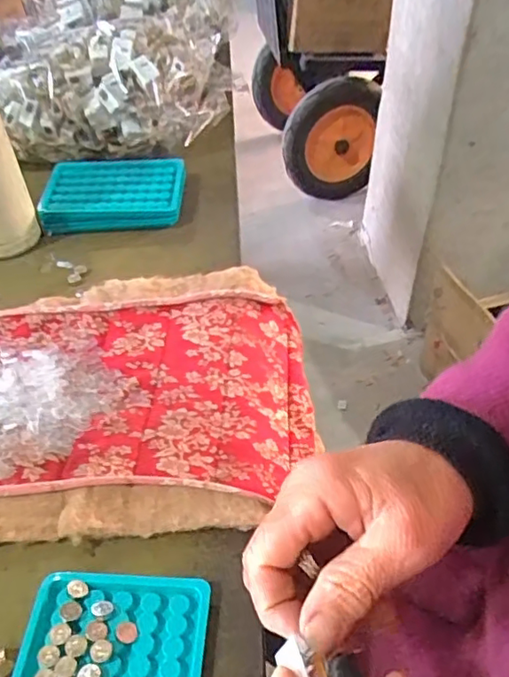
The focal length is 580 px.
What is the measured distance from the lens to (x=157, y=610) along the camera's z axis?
28.4 centimetres

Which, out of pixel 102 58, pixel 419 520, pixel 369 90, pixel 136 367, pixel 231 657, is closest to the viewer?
pixel 419 520

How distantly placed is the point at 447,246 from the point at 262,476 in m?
1.075

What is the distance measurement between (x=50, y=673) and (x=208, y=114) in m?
0.582

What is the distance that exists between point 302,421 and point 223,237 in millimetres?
212

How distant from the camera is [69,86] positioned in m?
0.631

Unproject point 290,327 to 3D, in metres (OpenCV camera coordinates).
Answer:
(0.028, -0.005, 0.477)

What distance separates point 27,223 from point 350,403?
0.914 meters

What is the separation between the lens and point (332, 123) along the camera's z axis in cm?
176.9

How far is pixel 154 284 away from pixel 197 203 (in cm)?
13.8

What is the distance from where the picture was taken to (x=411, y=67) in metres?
1.271

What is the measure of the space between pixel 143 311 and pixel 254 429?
0.146 m

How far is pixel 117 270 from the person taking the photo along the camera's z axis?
52.9 centimetres

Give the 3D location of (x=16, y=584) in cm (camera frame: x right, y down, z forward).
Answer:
(-13.7, 14.1, 30.4)

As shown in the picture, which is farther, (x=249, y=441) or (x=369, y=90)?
(x=369, y=90)

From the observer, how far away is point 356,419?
1274 millimetres

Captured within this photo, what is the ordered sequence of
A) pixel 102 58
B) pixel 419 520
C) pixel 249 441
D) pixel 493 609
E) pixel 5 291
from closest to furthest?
pixel 419 520 < pixel 493 609 < pixel 249 441 < pixel 5 291 < pixel 102 58

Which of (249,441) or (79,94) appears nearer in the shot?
(249,441)

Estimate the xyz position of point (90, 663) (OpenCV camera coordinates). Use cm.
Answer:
(-8.2, 16.2, 26.0)

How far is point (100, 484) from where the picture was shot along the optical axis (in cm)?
33.6

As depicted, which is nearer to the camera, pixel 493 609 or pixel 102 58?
pixel 493 609

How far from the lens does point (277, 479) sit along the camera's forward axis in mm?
354

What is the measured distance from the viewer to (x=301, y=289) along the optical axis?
1666 mm
